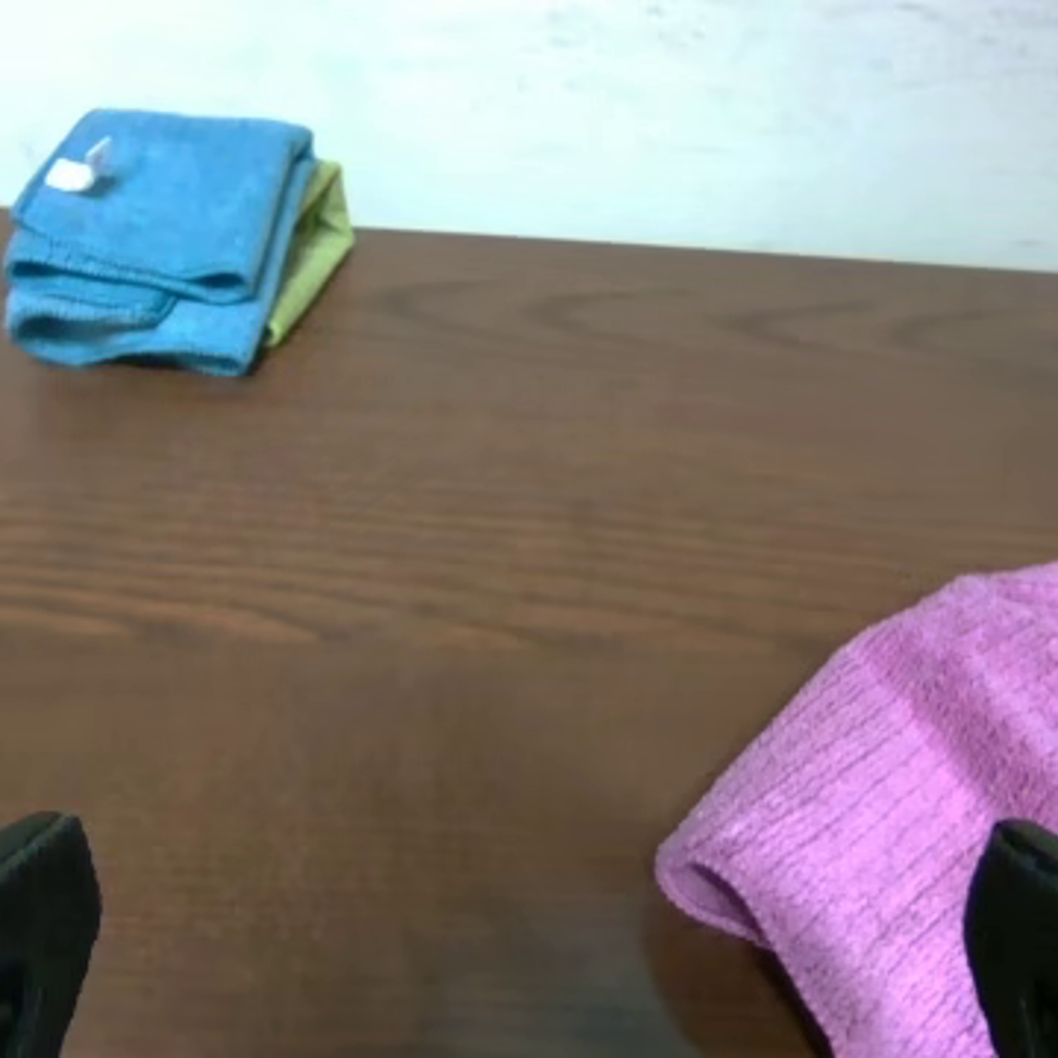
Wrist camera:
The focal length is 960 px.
Question: How wide does the hand have to open to take the cloth @ <148, 254>?
Answer: approx. 4.7 inches

Question: Range to the cloth @ <148, 254>?
Answer: approx. 17.1 inches

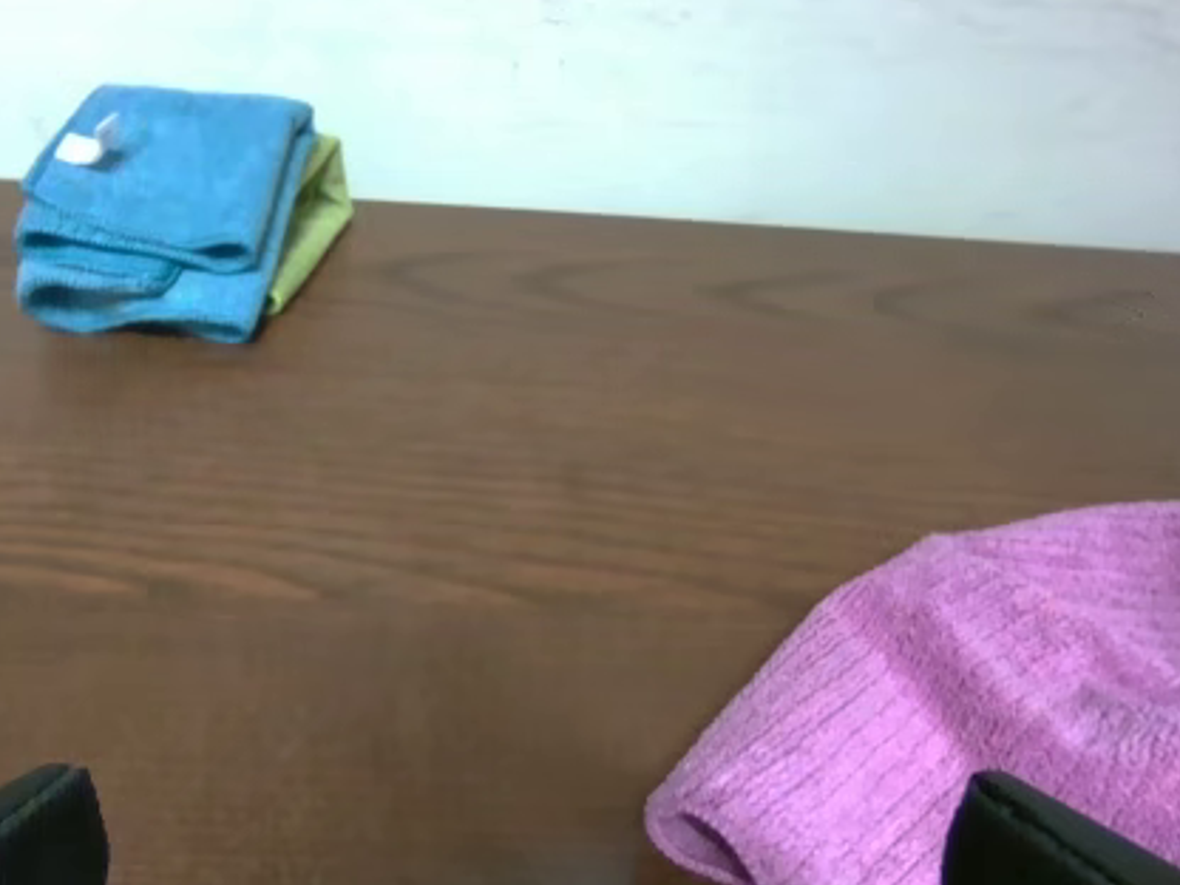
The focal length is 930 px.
Question: Range to the cloth @ <154, 225>?
Answer: approx. 17.1 inches

